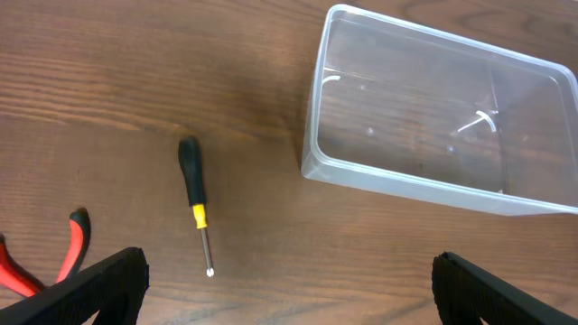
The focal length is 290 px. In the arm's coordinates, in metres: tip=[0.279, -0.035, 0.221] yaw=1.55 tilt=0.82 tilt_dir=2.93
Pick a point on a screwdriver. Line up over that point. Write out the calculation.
Screwdriver: at (190, 153)
Going straight down, the gripper lands at: (245, 267)
Error right in the image ≈ -0.068 m
Error up in the image ≈ 0.118 m
Image right, in the arm's axes = (cos(yaw), sin(yaw)) = (cos(1.55), sin(1.55)) = (0.021, 1.000)
Image up, in the arm's axes = (-sin(yaw), cos(yaw)) = (-1.000, 0.021)
Move = error right · image right + error up · image up = -0.068 · (0.021, 1.000) + 0.118 · (-1.000, 0.021) = (-0.119, -0.066) m
Goal = tip + move = (0.279, -0.035) + (-0.119, -0.066) = (0.160, -0.101) m
Length of the move = √((-0.119)² + (-0.066)²) = 0.136 m
Lined up before moving (within 0.02 m)? 0.136 ≥ 0.02, so no
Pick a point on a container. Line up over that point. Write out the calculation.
Container: at (442, 116)
Going straight down, the gripper lands at: (245, 267)
Error right in the image ≈ 0.267 m
Error up in the image ≈ 0.206 m
Image right, in the arm's axes = (cos(yaw), sin(yaw)) = (cos(1.55), sin(1.55)) = (0.021, 1.000)
Image up, in the arm's axes = (-sin(yaw), cos(yaw)) = (-1.000, 0.021)
Move = error right · image right + error up · image up = 0.267 · (0.021, 1.000) + 0.206 · (-1.000, 0.021) = (-0.200, 0.271) m
Goal = tip + move = (0.279, -0.035) + (-0.200, 0.271) = (0.079, 0.236) m
Length of the move = √((-0.200)² + 0.271²) = 0.337 m
Lined up before moving (within 0.02 m)? 0.337 ≥ 0.02, so no
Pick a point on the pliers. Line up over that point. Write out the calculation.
Pliers: at (16, 279)
Going straight down, the gripper lands at: (245, 267)
Error right in the image ≈ -0.205 m
Error up in the image ≈ -0.012 m
Image right, in the arm's axes = (cos(yaw), sin(yaw)) = (cos(1.55), sin(1.55)) = (0.021, 1.000)
Image up, in the arm's axes = (-sin(yaw), cos(yaw)) = (-1.000, 0.021)
Move = error right · image right + error up · image up = -0.205 · (0.021, 1.000) + (-0.012) · (-1.000, 0.021) = (0.008, -0.205) m
Goal = tip + move = (0.279, -0.035) + (0.008, -0.205) = (0.287, -0.240) m
Length of the move = √(0.008² + (-0.205)²) = 0.205 m
Lined up before moving (within 0.02 m)? 0.205 ≥ 0.02, so no
